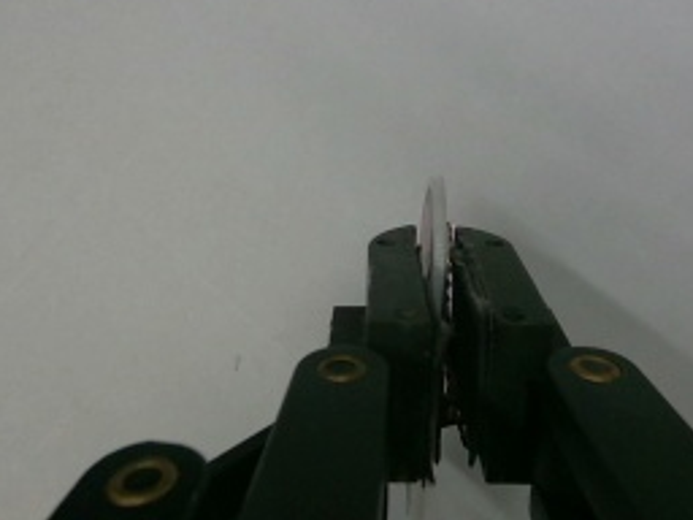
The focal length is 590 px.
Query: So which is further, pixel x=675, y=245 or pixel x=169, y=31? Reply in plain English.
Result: Pixel x=169, y=31 is further.
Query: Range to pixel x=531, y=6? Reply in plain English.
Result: Its depth is about 13.6 centimetres.
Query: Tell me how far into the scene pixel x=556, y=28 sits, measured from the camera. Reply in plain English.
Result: That's 13.3 centimetres.
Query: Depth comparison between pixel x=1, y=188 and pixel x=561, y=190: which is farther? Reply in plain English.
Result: Pixel x=1, y=188 sits farther back.
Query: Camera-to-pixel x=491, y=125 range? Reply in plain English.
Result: Estimated at 13.2 centimetres.
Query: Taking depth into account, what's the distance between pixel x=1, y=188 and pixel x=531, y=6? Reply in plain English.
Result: Just about 14.5 centimetres.
